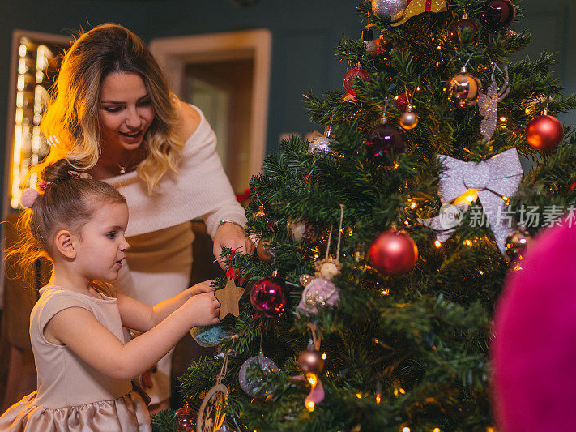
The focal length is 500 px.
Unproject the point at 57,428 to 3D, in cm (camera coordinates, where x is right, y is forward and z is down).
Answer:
(-44, 95, 40)

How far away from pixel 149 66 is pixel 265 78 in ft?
8.77

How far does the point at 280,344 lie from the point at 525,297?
59 cm

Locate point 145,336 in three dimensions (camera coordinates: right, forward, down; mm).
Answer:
(-272, 956, 230)

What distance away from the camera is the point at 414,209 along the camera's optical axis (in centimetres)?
81

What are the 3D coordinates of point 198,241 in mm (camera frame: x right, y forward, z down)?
(-291, 1637, 82)

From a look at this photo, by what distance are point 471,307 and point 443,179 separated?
218 millimetres

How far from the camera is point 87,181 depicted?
1088 mm

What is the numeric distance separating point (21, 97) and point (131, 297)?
122 inches

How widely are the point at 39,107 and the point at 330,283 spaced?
3860 mm

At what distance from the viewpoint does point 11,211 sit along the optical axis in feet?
12.4

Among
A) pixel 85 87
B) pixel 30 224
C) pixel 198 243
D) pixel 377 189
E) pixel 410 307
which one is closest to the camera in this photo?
pixel 410 307

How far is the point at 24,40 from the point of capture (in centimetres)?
383

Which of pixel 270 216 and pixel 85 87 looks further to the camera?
pixel 85 87

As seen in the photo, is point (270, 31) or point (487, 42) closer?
point (487, 42)

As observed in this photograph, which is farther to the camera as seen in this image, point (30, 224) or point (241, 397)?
point (30, 224)

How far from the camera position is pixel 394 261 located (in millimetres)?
683

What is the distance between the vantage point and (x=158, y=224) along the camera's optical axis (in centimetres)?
151

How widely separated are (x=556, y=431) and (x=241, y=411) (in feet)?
1.67

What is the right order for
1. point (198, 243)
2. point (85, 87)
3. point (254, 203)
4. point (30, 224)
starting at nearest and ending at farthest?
point (254, 203), point (30, 224), point (85, 87), point (198, 243)

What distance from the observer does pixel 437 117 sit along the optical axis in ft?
2.66

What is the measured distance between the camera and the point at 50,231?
42.1 inches

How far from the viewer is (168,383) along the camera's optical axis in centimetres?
148
